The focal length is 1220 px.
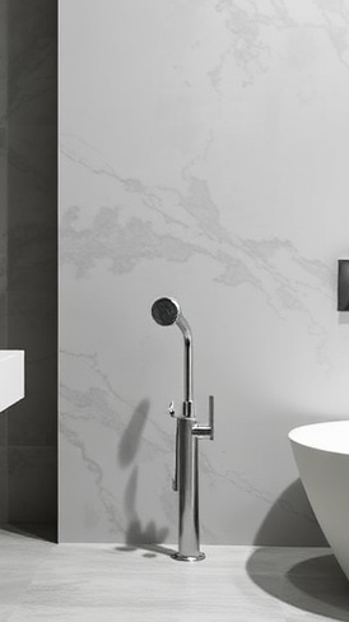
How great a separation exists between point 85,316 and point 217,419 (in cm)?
53

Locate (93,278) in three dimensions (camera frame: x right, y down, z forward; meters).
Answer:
(-0.26, -0.10, 3.88)

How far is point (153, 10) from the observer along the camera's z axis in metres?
3.85

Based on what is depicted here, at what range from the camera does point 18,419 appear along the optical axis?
13.9 ft

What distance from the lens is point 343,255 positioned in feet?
12.7

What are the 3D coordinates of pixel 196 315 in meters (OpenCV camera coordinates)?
(0.07, 0.01, 3.88)

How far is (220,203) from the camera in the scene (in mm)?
3863

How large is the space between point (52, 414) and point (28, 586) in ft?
3.12

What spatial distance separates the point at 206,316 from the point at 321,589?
3.09 feet

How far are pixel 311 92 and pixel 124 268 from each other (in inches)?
31.7

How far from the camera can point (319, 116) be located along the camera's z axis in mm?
3849

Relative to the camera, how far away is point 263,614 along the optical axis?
3145 millimetres

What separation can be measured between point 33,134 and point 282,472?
143cm

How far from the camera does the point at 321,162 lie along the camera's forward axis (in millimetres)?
3856

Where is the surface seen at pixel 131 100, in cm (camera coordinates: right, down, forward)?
(-14, -67, 385)

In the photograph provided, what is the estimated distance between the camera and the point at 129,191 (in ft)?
12.7

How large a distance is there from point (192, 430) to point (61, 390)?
0.49 meters

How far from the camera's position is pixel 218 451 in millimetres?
3889
